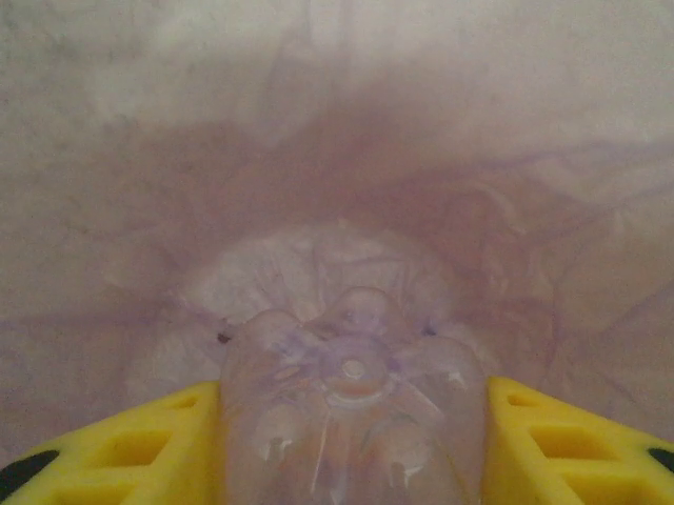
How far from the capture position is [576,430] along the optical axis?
65 mm

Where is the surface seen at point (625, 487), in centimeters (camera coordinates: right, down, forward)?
(3.8, 3.1, 5.5)

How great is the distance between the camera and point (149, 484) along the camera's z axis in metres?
0.055

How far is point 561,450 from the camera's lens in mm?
66

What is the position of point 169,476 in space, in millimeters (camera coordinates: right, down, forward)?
(-24, 31, 56)

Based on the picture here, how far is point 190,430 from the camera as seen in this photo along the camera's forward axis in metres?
0.066

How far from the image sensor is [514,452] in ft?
0.201

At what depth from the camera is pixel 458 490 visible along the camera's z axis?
58mm

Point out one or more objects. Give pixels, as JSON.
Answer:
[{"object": "clear bottle", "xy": [353, 367]}, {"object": "pink bag", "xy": [337, 159]}]

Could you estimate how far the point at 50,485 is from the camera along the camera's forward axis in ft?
0.175

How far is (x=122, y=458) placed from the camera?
65 mm
